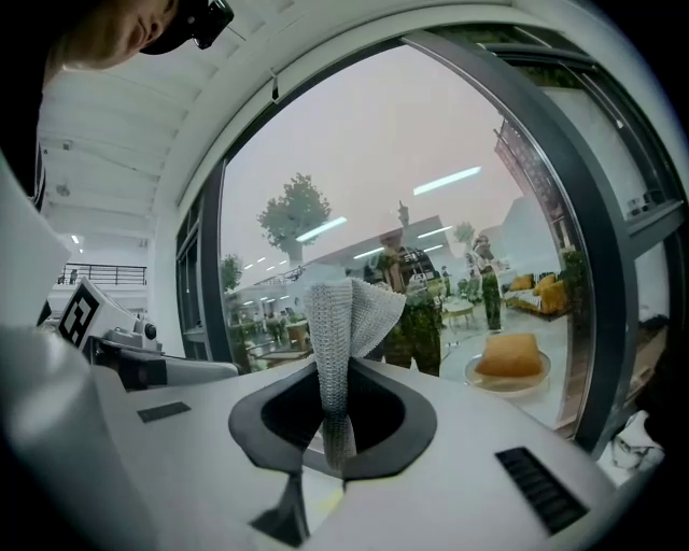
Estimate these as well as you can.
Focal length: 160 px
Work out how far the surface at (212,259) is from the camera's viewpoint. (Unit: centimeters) That's 89.8 cm.
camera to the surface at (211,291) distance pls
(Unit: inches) Roughly 33.4 in from the viewpoint.
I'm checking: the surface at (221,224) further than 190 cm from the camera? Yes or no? no
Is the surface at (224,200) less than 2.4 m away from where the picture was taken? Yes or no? yes
